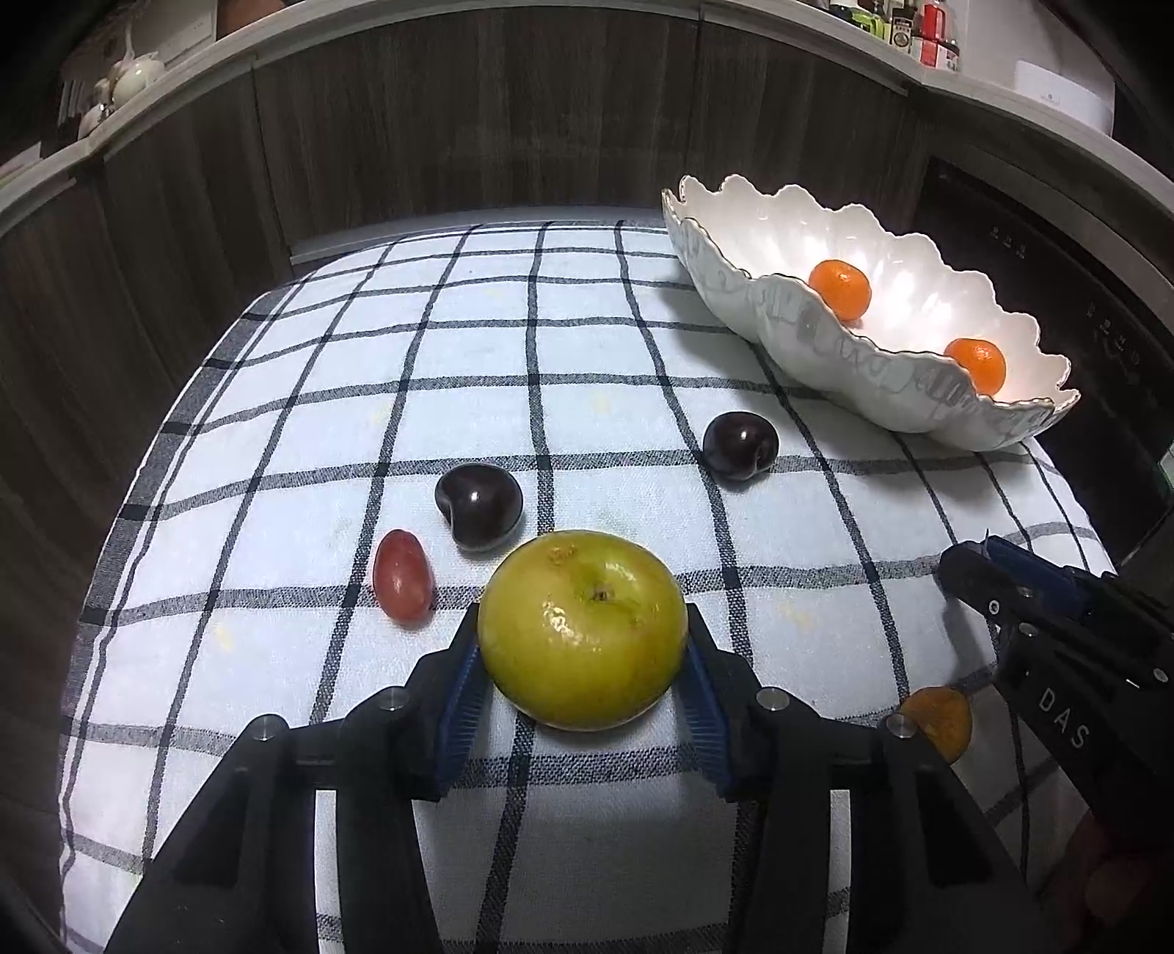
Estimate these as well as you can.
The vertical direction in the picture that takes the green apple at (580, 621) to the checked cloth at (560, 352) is up.
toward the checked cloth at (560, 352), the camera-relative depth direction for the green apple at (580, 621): farther
